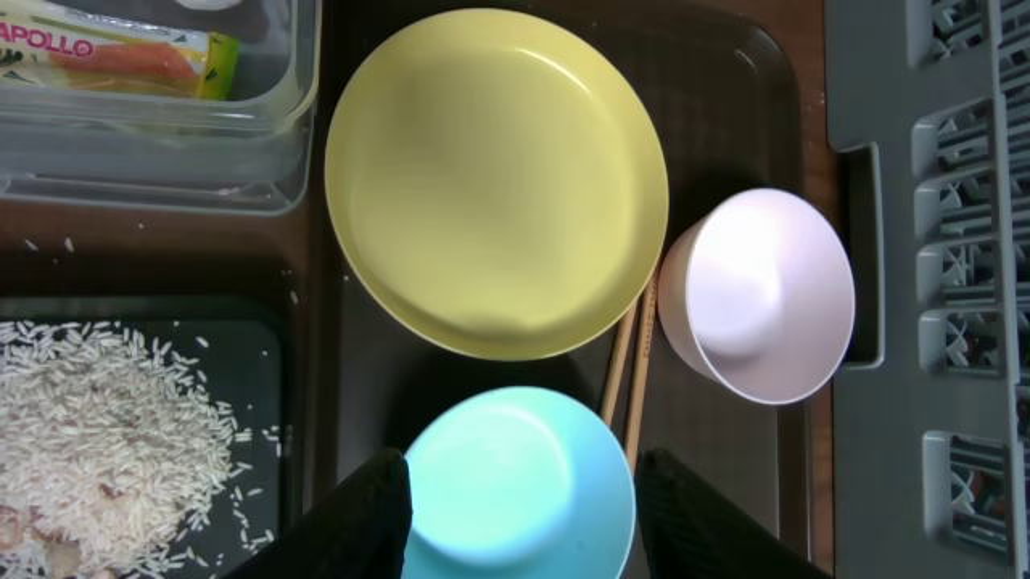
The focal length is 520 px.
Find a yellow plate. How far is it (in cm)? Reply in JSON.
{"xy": [499, 185], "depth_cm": 28.8}
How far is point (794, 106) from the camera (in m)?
0.360
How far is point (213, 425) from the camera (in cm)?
23.5
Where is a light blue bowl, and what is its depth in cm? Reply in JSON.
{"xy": [523, 500], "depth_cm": 28.0}
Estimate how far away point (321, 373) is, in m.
0.253
